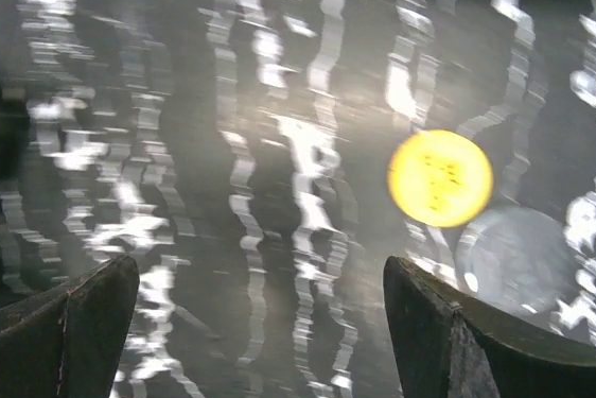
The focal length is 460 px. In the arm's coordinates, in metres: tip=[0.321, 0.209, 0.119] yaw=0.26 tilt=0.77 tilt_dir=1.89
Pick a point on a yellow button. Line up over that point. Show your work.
Yellow button: at (438, 173)
Spot straight below the gripper: (276, 224)
Offset right in the image: about 0.087 m
Offset up in the image: about 0.028 m
Image right, in the arm's axes = (cos(yaw), sin(yaw)) = (cos(0.26), sin(0.26)) = (0.966, 0.257)
Image up, in the arm's axes = (-sin(yaw), cos(yaw)) = (-0.257, 0.966)
Move = offset right * image right + offset up * image up = 0.087 * (0.966, 0.257) + 0.028 * (-0.257, 0.966) = (0.077, 0.049) m
Goal = tip + move = (0.321, 0.209) + (0.077, 0.049) = (0.398, 0.258) m
Distance to move = sqrt(0.077^2 + 0.049^2) = 0.091 m
Lined up to begin with (within 0.02 m)? 0.091 >= 0.02, so no
